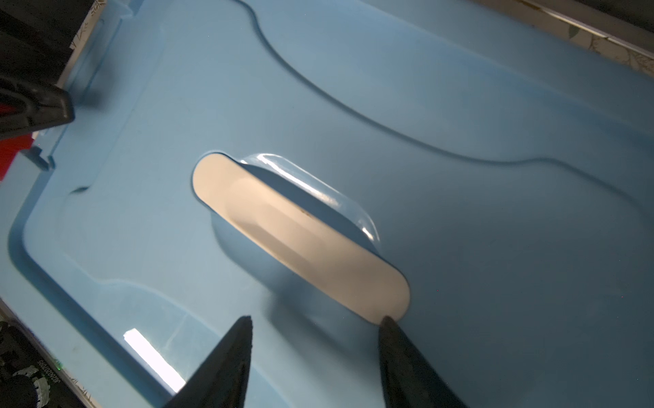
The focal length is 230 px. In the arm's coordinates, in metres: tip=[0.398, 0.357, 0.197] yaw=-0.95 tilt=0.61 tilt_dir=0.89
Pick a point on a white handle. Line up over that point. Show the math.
White handle: at (346, 271)
Where the gripper would land: (314, 324)
Gap right in the picture ≈ 0.014 m
Gap up in the picture ≈ 0.022 m
Picture right, in the arm's axes = (cos(yaw), sin(yaw)) = (cos(-0.95), sin(-0.95)) = (0.582, -0.813)
Picture up, in the arm's axes = (-sin(yaw), cos(yaw)) = (0.813, 0.582)
Move = gap right × picture right + gap up × picture up = 0.014 × (0.582, -0.813) + 0.022 × (0.813, 0.582) = (0.026, 0.001) m
Goal = tip + move = (0.398, 0.357) + (0.026, 0.001) = (0.424, 0.358) m
Length of the move = √(0.026² + 0.001²) = 0.026 m
Lined up to begin with (within 0.02 m)? 0.026 ≥ 0.02, so no
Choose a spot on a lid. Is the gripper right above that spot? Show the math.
Lid: at (457, 138)
Where the gripper would land: (314, 324)
Gap right in the picture ≈ 0.062 m
Gap up in the picture ≈ 0.074 m
Picture right, in the arm's axes = (cos(yaw), sin(yaw)) = (cos(-0.95), sin(-0.95)) = (0.582, -0.813)
Picture up, in the arm's axes = (-sin(yaw), cos(yaw)) = (0.813, 0.582)
Move = gap right × picture right + gap up × picture up = 0.062 × (0.582, -0.813) + 0.074 × (0.813, 0.582) = (0.096, -0.007) m
Goal = tip + move = (0.398, 0.357) + (0.096, -0.007) = (0.494, 0.350) m
Length of the move = √(0.096² + (-0.007)²) = 0.096 m
Lined up (within 0.02 m)? 0.096 ≥ 0.02, so no
